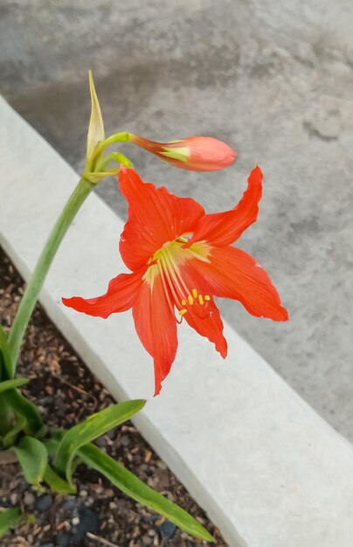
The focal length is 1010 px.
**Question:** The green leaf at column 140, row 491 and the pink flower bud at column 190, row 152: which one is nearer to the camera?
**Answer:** The closer one is the pink flower bud.

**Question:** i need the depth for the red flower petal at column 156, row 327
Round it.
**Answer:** I'd say 73 cm.

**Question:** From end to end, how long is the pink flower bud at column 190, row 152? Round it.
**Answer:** It's 8 cm long.

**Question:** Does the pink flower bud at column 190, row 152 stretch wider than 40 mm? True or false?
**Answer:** False.

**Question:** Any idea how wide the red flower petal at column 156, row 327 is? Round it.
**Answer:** My estimate is 3 cm.

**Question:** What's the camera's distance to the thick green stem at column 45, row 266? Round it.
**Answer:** The depth is 81 cm.

